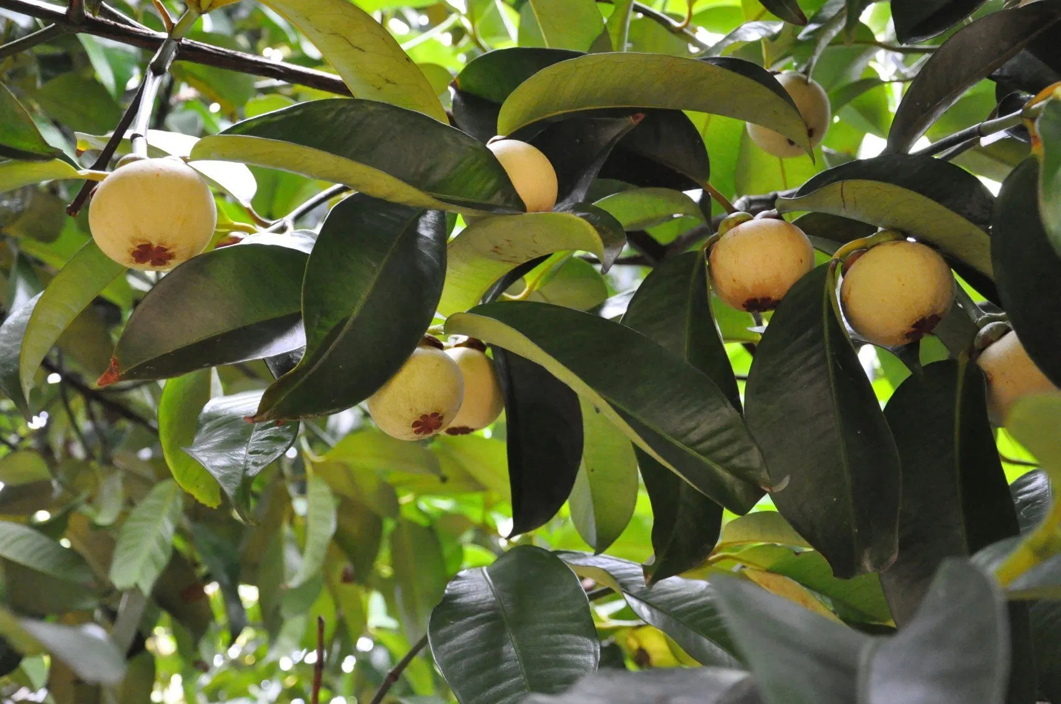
how far is the pale yellow fruit at (153, 214) from the light green leaf at (652, 90) in real life
(Unit: centimetres)

25.1 centimeters

I'm checking: the spot at pixel (551, 472) further than 110 centimeters from the camera? True or false?

false

What's the camera depth reading for the glossy dark green leaf at (370, 153)? (Unit: centimetres)

62.7 centimeters

How far away from the viewer does the pale yellow fruit at (153, 214) sit? (Unit: centimetres)

65.9 centimeters

What is the true 3D distance from the spot at pixel (905, 251) to the spot at pixel (768, 280)? (Unit: centimetres)

6.6 centimeters

What distance separates the light green leaf at (652, 90) from the camera? (Unit: centimetres)

68.6 centimeters

